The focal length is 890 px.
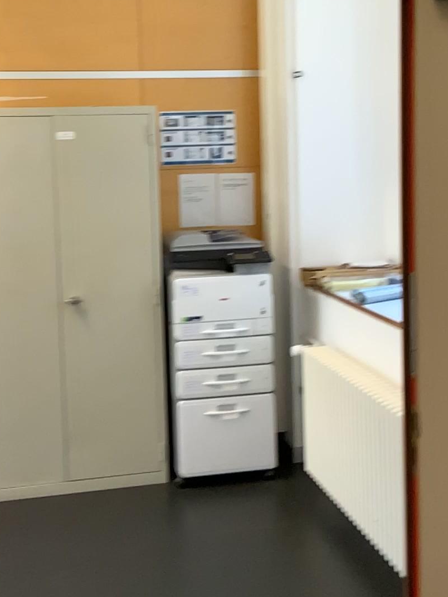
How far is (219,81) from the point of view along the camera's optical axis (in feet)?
15.9

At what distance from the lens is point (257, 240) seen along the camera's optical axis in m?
4.97

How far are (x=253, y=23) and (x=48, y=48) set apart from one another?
1128mm

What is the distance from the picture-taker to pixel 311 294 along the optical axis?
4.49 meters

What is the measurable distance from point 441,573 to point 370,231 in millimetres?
2808

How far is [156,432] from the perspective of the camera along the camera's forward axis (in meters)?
4.57

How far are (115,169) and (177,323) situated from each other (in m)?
0.81

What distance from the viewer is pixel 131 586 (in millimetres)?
3434

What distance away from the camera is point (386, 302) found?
3914 millimetres

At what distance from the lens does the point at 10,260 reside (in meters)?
4.27

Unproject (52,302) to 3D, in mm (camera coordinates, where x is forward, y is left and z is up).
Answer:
(4337, 832, -19)

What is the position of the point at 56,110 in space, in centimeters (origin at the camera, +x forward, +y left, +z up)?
(436, 83, 93)

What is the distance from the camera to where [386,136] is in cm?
463

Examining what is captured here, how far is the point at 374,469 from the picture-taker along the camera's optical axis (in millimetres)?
3586

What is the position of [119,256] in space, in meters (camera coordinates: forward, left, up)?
(4.37, 0.51, 0.21)
